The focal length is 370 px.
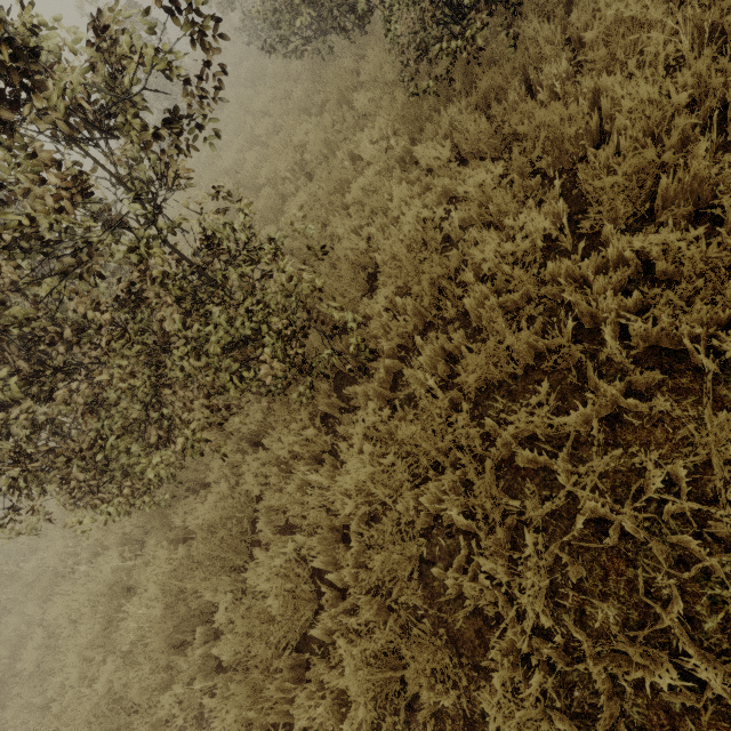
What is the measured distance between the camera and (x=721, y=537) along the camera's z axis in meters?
2.15

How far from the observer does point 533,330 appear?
3.12 m

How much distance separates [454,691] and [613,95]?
4869 mm

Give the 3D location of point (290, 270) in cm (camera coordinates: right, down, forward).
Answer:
(-59, -75, 289)

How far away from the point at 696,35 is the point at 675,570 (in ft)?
13.8

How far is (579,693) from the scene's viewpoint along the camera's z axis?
7.33ft

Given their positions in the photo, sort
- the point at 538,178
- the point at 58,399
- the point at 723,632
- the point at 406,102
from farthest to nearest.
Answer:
the point at 406,102, the point at 538,178, the point at 58,399, the point at 723,632

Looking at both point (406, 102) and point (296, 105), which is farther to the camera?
point (296, 105)

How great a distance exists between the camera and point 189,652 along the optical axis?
391 cm

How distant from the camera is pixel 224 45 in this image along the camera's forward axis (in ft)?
56.9

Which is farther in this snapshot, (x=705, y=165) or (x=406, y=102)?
(x=406, y=102)

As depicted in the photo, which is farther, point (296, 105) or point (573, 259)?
point (296, 105)

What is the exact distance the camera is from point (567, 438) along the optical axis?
2828 mm

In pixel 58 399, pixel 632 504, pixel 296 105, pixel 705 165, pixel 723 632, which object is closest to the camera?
pixel 723 632

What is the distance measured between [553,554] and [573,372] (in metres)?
1.29

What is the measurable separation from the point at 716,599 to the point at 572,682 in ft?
3.20

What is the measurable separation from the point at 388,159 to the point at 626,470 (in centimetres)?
517

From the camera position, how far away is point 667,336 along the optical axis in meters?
2.57

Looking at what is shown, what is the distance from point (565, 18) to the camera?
14.9ft

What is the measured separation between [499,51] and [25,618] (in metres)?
11.8

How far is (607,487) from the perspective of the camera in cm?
256

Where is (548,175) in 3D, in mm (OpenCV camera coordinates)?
(1941, -2013, 3869)

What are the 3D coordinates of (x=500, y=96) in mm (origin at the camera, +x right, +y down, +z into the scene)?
(1632, -3243, 4406)
